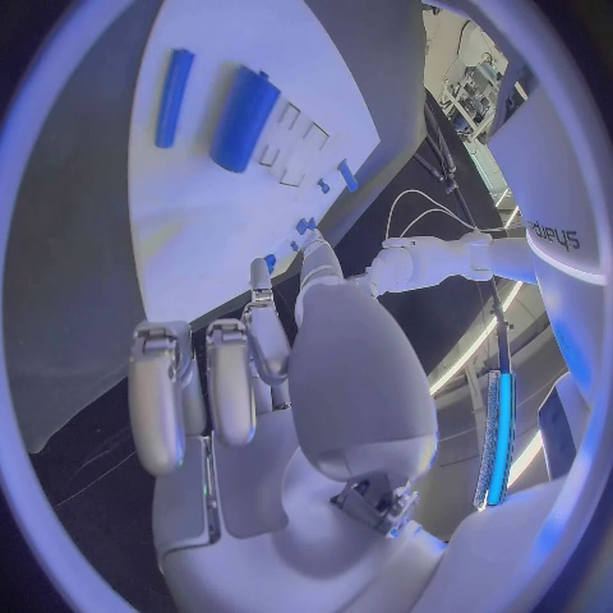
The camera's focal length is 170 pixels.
Which has the larger distance to the camera, the cylinder at pixel (x=244, y=118) or the surface at (x=387, y=133)?
Of the cylinder at pixel (x=244, y=118) and the surface at (x=387, y=133), the one sitting further away is the surface at (x=387, y=133).

Who is nearer to the camera, the surface at (x=215, y=277) or the surface at (x=387, y=206)?
Of the surface at (x=215, y=277) and the surface at (x=387, y=206), the shallower in depth is the surface at (x=215, y=277).

Estimate how far from the lens the surface at (x=169, y=143) is.
The surface at (x=169, y=143) is at a depth of 7.1 cm.

